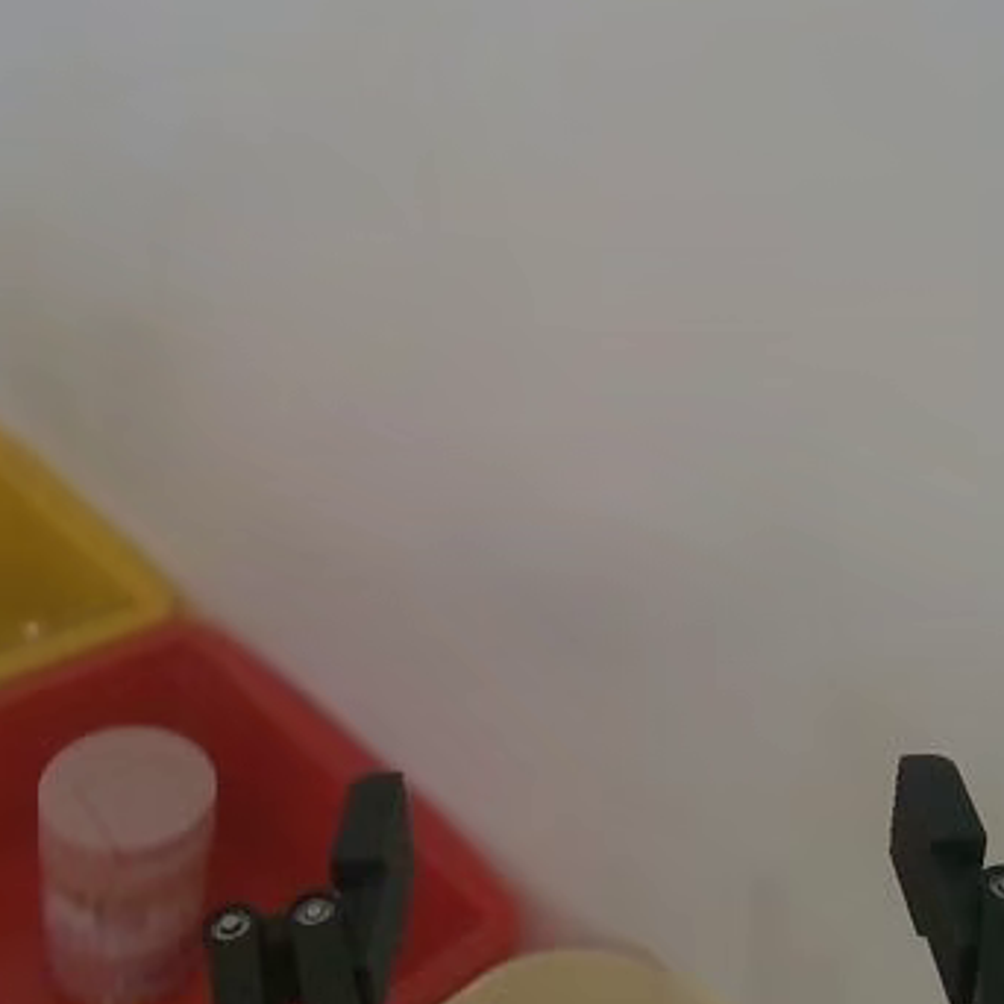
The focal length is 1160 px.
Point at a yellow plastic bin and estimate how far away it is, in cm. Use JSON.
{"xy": [51, 585], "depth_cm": 45.9}
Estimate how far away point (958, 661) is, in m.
0.259
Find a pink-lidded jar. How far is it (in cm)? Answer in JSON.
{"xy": [127, 797], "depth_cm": 33.2}
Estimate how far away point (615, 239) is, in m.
0.282
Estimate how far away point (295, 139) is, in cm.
34.0
